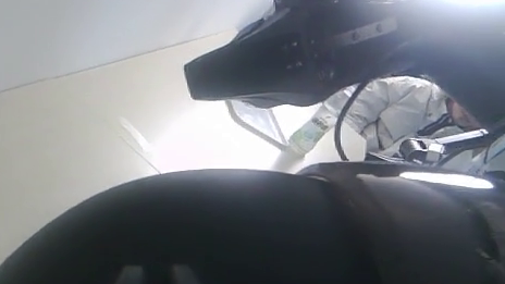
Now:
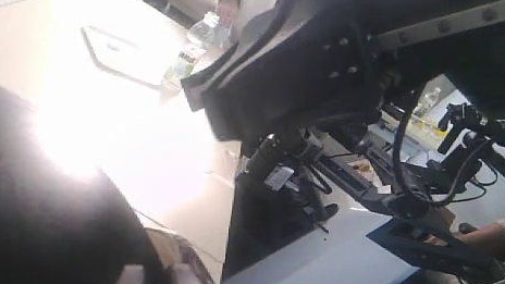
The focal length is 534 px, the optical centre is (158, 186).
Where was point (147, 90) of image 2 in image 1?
[277, 150]
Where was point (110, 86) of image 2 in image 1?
[246, 142]
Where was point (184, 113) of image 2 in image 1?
hidden
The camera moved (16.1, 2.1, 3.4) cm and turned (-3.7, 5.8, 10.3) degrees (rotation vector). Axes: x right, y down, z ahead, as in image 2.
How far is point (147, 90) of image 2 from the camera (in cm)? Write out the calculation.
Match in image 1: (277, 150)
Lens distortion: small
Without the rotation = (277, 150) rotated by (3.7, -5.8, -10.3) degrees = (211, 100)
Shift in x = 211 - 147 = 64 px
Pixels from centre = 211 - 158 = 53 px
Depth = (focal length * move right - pixels from centre * move ahead) / shift = (534 * 16.1 - 53 * 3.4) / 64 = (8597.4 - 180.2) / 64 = 8417.2 / 64 = 131.5 cm
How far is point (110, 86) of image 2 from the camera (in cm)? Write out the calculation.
Match in image 1: (246, 142)
Lens distortion: small
Without the rotation = (246, 142) rotated by (3.7, -5.8, -10.3) degrees = (180, 98)
Shift in x = 180 - 110 = 70 px
Pixels from centre = 180 - 158 = 22 px
Depth = (focal length * move right - pixels from centre * move ahead) / shift = (534 * 16.1 - 22 * 3.4) / 70 = (8597.4 - 74.8) / 70 = 8522.6 / 70 = 121.8 cm
